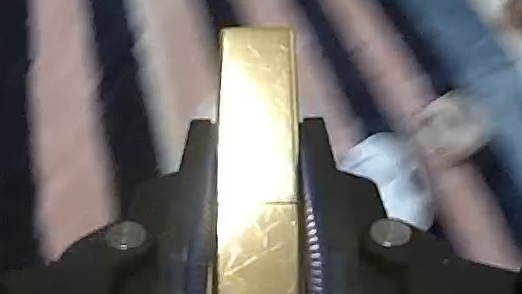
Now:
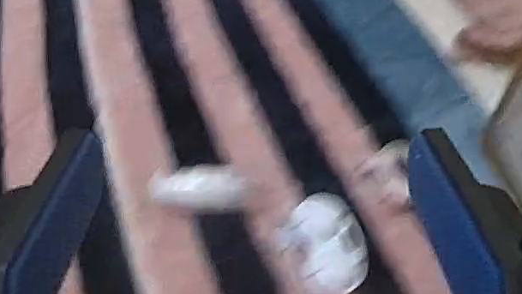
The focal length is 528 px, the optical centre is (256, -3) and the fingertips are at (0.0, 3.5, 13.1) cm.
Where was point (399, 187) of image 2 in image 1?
[459, 138]
